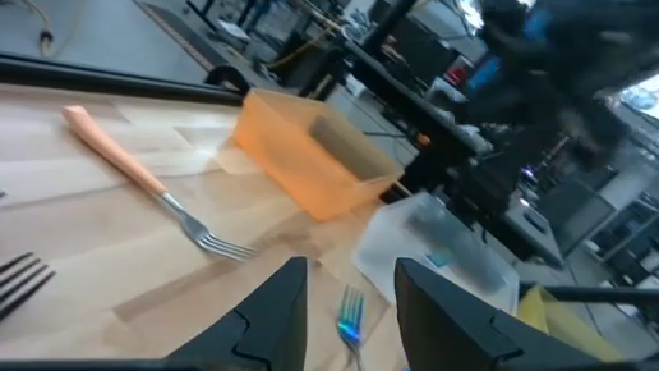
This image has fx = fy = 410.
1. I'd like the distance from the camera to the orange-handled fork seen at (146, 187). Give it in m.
0.340
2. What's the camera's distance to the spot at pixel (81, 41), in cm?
250.3
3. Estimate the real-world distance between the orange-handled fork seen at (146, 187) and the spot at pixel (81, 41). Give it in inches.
106.7
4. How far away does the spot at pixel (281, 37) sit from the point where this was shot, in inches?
197.4
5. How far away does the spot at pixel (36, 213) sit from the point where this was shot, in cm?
25.5
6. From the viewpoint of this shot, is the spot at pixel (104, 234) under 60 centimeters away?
yes
